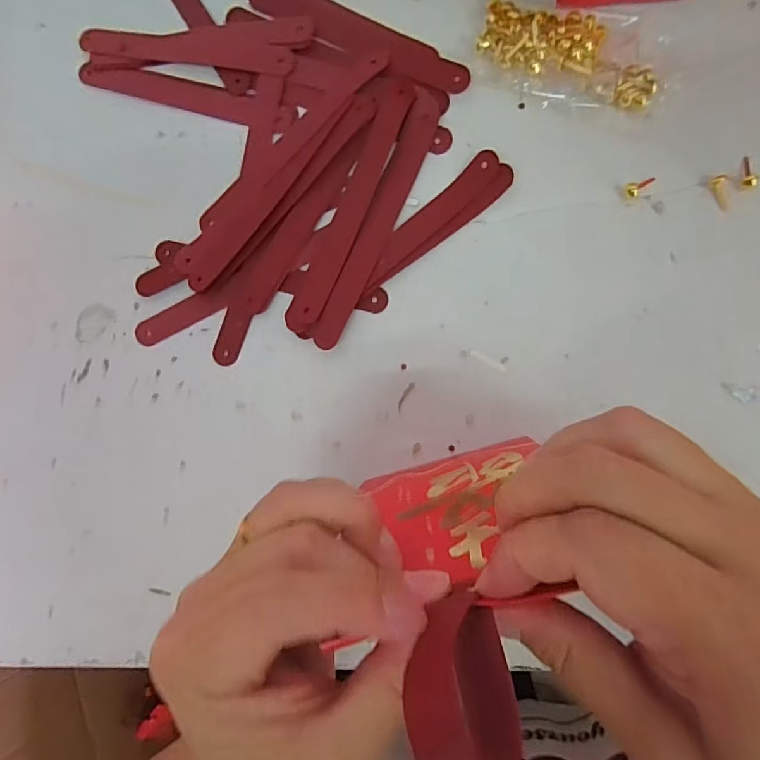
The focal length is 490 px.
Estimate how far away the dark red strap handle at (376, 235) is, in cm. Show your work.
Endpoints: (434, 96), (324, 350)
Actual size ≈ 14.1 cm
Size in pixels = √((434 - 324)² + (350 - 96)²) = 277 px
Depth = focal length × actual size / size in pixels = 490 × 14.1 / 277 = 24.9 cm
